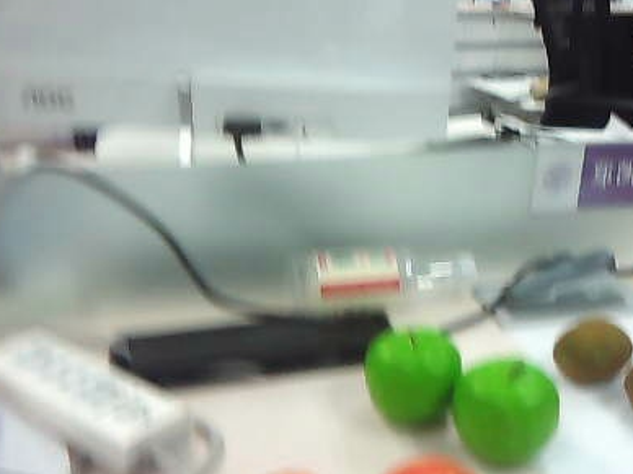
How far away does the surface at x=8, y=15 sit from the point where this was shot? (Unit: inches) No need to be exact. 35 in.
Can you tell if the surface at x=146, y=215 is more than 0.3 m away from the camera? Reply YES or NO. YES.
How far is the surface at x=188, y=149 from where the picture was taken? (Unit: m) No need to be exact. 0.91 m.
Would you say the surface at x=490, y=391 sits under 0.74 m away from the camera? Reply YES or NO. YES.
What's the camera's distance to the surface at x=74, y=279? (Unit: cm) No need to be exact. 76 cm.
